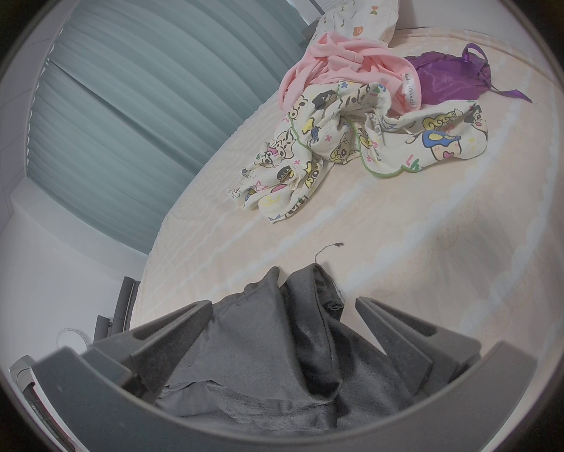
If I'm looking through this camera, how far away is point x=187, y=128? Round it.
109 centimeters
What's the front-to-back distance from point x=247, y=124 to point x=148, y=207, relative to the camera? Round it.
74 centimeters
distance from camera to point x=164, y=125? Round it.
101 centimeters
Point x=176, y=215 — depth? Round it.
86 centimeters
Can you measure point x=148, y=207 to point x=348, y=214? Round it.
215 centimeters
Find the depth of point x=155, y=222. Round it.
167 centimeters
